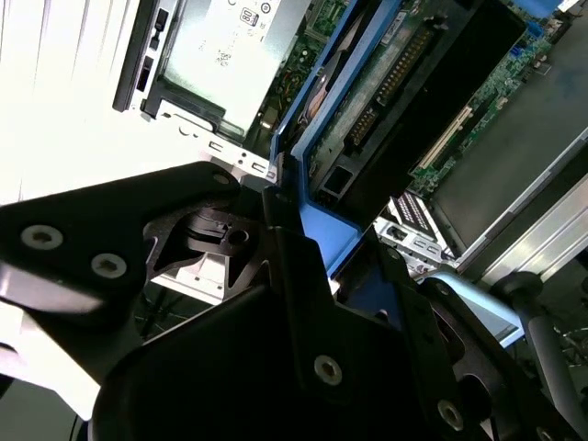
Measure the spot at pixel (x=186, y=242) to the spot at pixel (x=468, y=315), straight line.
(1) 90 mm
(2) 56 mm
(3) 35 mm
(4) 146 mm
Answer: 1
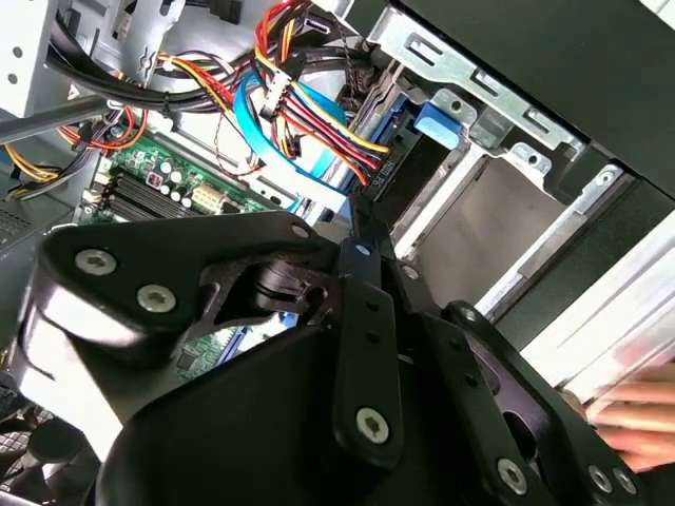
Measure the spot at pixel (x=637, y=34) to the spot at pixel (x=170, y=396), straight line.
(1) 251 mm
(2) 156 mm
Answer: 2
